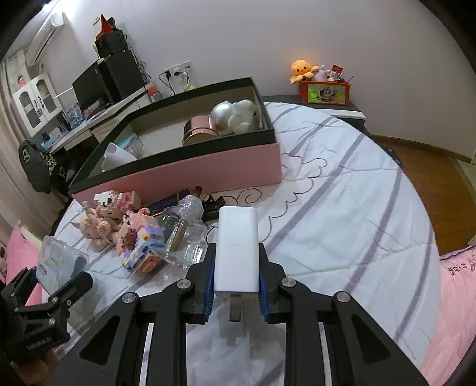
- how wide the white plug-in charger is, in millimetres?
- 23 mm
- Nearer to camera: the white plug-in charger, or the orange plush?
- the white plug-in charger
